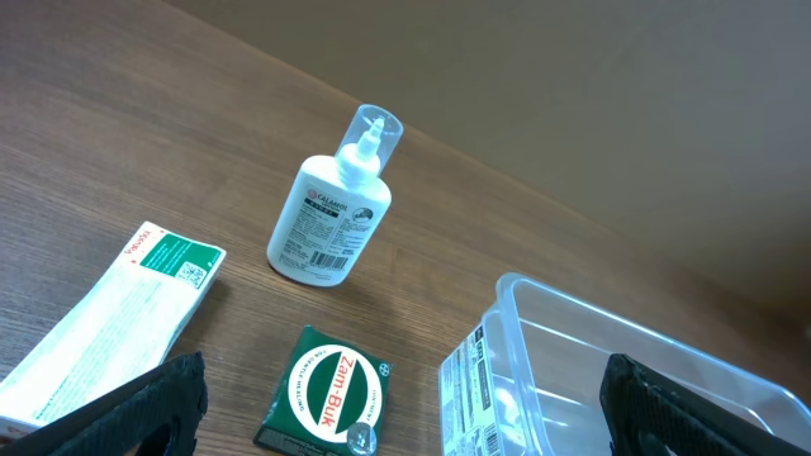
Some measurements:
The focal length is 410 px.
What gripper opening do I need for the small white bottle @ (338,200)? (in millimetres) Just about 60 mm.
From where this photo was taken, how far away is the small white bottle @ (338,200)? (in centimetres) Close to 25.9 cm.
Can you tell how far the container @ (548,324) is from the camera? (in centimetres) The container @ (548,324) sits about 28.6 cm away.
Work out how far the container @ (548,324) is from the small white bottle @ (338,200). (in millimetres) 167 mm or so.
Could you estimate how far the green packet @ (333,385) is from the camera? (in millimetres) Depth: 234 mm.
